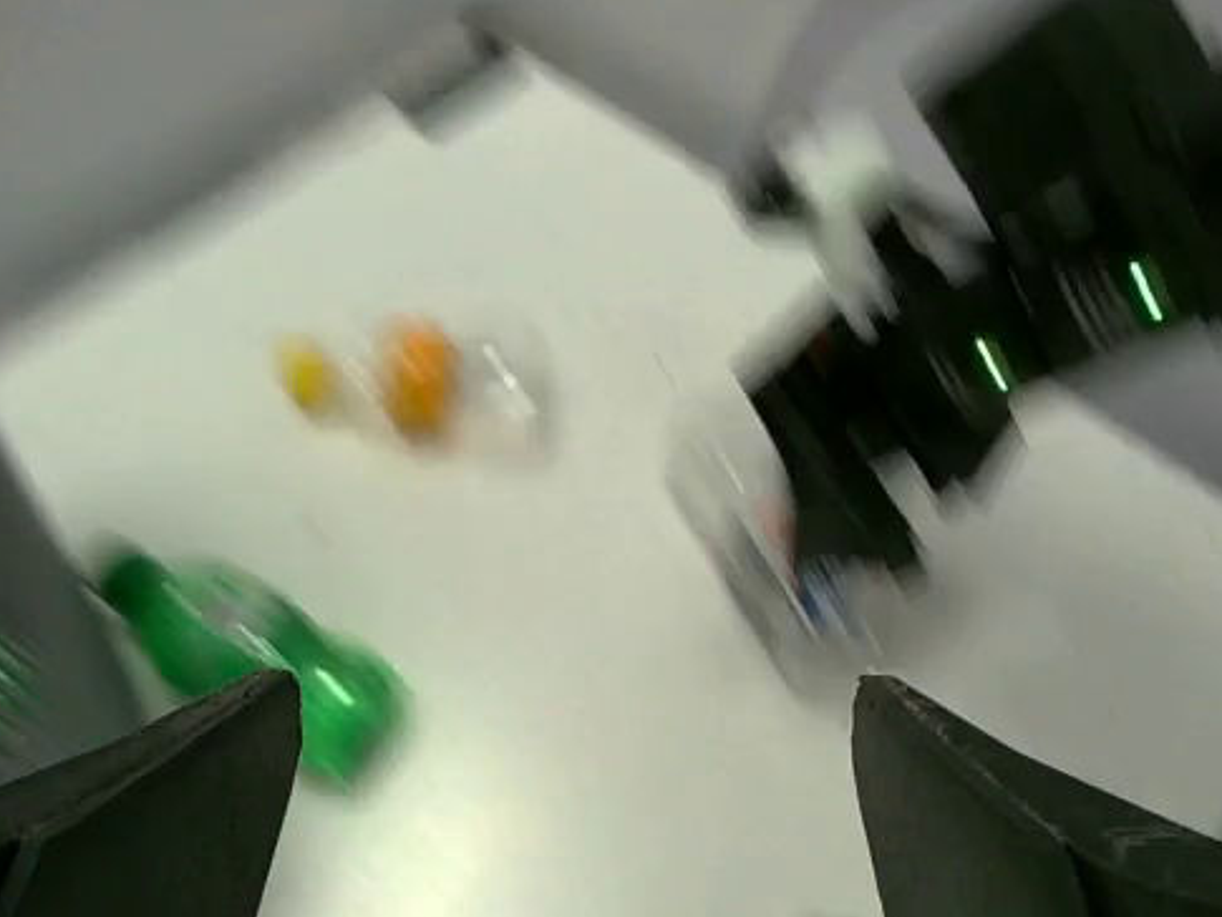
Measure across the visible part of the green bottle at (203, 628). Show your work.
Real span ≈ 16.3 cm
Edge pixels: (102, 568), (386, 736)
Apparent span = sqrt((386 - 102)^2 + (736 - 568)^2) = 330 px
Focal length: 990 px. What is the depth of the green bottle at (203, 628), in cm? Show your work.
Distance from the camera = focal length * real span / apparent span = 990 * 16.3 / 330 = 48.9 cm
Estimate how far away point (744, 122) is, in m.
0.710
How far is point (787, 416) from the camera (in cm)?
37.7
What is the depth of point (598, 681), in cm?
51.8
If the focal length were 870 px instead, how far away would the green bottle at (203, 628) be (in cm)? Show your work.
Distance from the camera = focal length * real span / apparent span = 870 * 16.3 / 330 = 43.0 cm
